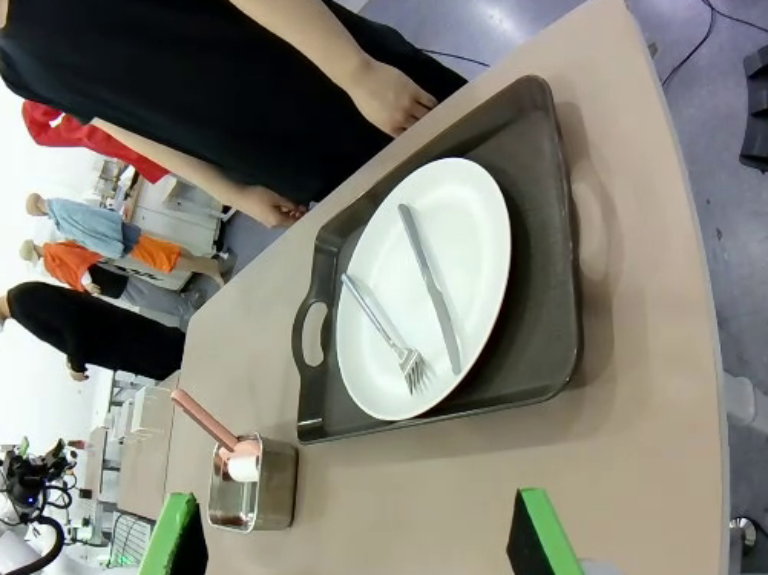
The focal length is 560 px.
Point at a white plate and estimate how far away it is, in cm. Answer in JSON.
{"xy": [454, 198], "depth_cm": 50.6}
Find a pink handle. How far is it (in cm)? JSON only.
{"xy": [178, 394], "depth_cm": 68.9}
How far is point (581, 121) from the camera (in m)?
0.411
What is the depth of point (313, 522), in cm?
62.6
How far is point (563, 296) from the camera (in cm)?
39.2
